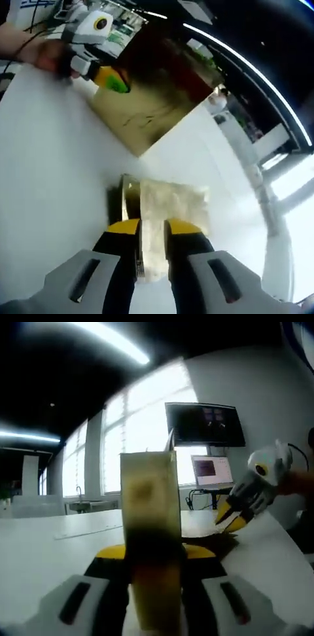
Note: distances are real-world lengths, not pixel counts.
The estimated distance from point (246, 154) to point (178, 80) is 118.1 centimetres.
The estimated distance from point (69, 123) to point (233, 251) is 46.3 centimetres.
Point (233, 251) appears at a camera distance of 26.9 centimetres.
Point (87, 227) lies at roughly 11.6 centimetres from the camera.
